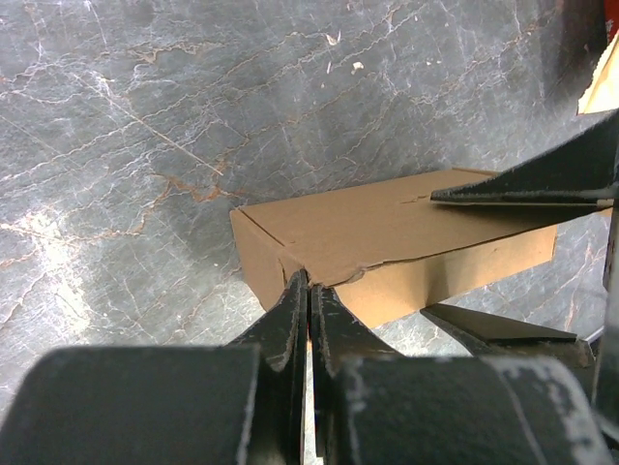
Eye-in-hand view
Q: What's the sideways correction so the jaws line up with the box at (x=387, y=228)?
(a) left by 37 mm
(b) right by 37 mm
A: (b)
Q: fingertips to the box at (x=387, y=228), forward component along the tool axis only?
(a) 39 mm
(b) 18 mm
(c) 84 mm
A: (a)
